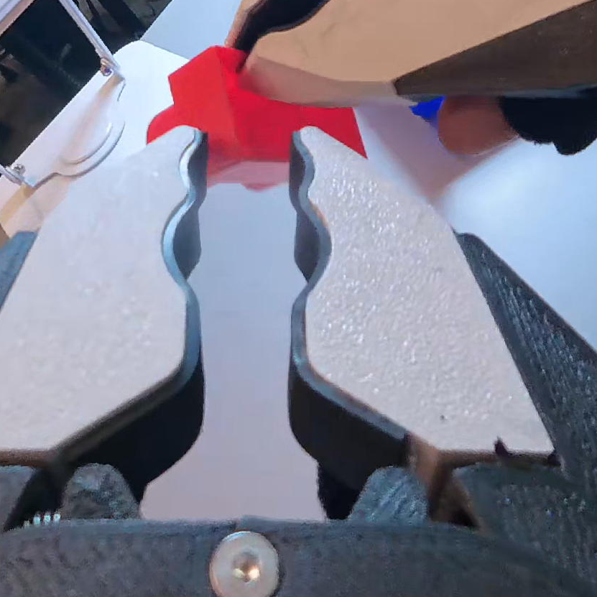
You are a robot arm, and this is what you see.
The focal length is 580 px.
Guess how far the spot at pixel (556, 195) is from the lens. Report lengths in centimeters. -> 30.1cm
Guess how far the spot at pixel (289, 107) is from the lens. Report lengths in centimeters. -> 14.9cm
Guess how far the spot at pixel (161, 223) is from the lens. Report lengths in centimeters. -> 9.4cm
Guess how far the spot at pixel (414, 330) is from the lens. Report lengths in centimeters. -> 8.2cm
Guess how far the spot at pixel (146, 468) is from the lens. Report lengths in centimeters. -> 7.7cm
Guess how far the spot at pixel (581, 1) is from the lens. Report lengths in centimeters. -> 9.2cm
